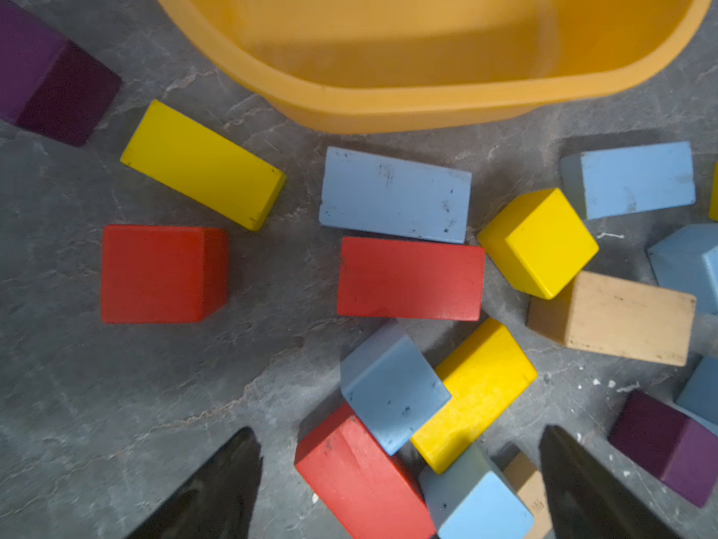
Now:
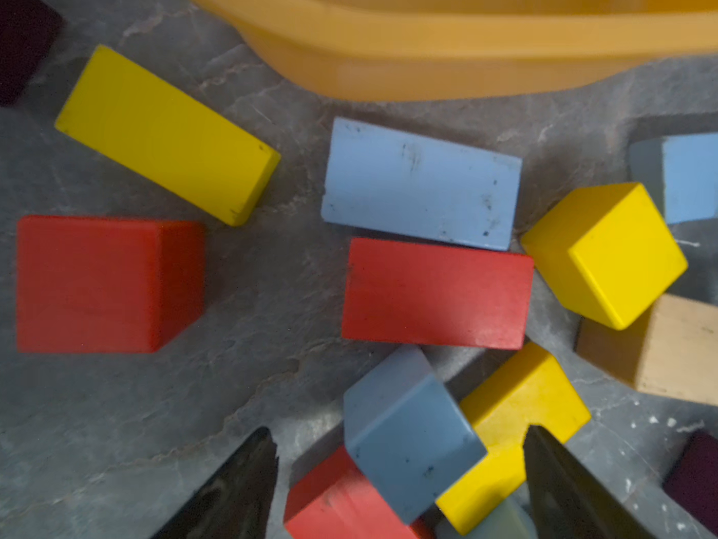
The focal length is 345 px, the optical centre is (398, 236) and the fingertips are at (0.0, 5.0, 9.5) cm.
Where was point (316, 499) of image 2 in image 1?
[320, 444]
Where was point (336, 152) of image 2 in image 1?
[329, 172]
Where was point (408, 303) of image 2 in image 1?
[387, 286]
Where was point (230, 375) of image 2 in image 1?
[249, 350]
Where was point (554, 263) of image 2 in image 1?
[499, 251]
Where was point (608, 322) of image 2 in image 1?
[541, 294]
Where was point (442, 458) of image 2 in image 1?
[416, 400]
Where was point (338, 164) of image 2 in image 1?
[330, 181]
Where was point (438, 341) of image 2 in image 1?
[412, 315]
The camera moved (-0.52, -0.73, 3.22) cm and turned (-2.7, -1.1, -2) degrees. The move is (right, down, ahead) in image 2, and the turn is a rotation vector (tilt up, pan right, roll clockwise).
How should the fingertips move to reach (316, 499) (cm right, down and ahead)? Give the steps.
In image 1: (320, 444)
Lens distortion: small
Corrected for the turn = (320, 444) rotated by (2.7, 1.1, 2) degrees = (322, 419)
Shift in y = 419 - 499 = -80 px
Pixels from centre = 419 - 236 = 183 px
Depth = (focal length × move down - pixels from centre × move ahead) / shift = (345 × (-0.73) - 183 × 3.22) / (-80) = (-251.85 - 589.26) / (-80) = -841.11 / (-80) = 10.5 cm
Right of the camera ≈ -2.5 cm
Down from the camera ≈ 7.5 cm
Offset = (right, down, depth) - fingertips = (-2.5, 7.5, 10.5) - (0.0, 5.0, 9.5) = (-2.5, 2.5, 1.0) cm
Between the fingers? no
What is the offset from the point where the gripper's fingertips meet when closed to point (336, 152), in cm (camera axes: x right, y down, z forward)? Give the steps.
In image 1: (329, 172)
Lens distortion: small
Corrected for the turn = (329, 172) rotated by (2.7, 1.1, 2) degrees = (338, 153)
Shift in x = 338 - 336 = 2 px, too small to triangulate
Depth by eye ≈ 9.9 cm
Right of the camera = (x - centre x) × depth / focal length = (336 - 398) × 9.9 / 345 = -1.8 cm
Down from the camera = (y - centre y) × depth / focal length = (152 - 236) × 9.9 / 345 = -2.4 cm
Offset = (right, down, depth) - fingertips = (-1.8, -2.4, 9.9) - (0.0, 5.0, 9.5) = (-1.8, -7.4, 0.4) cm
Between the fingers? no
